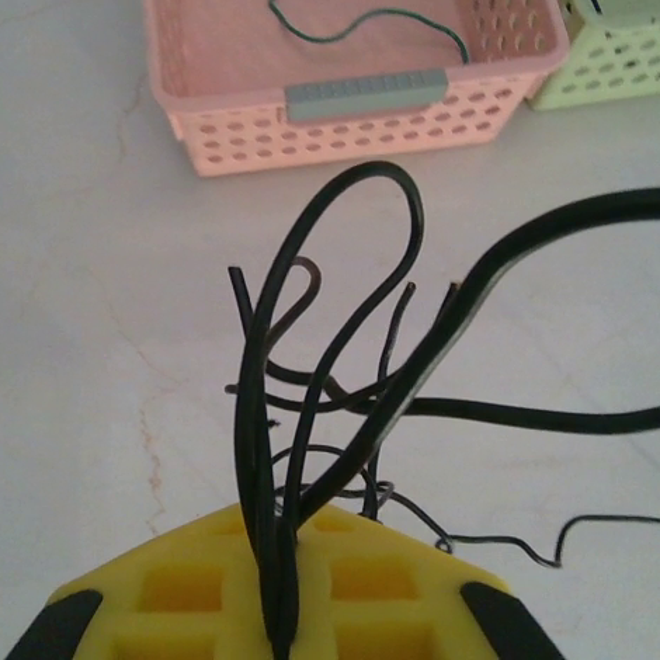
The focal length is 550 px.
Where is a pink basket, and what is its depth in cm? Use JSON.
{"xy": [254, 99], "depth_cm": 26.6}
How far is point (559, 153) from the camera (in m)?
0.345
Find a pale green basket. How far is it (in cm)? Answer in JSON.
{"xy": [645, 41], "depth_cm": 29.2}
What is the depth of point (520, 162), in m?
0.344
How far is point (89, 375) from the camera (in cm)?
31.5
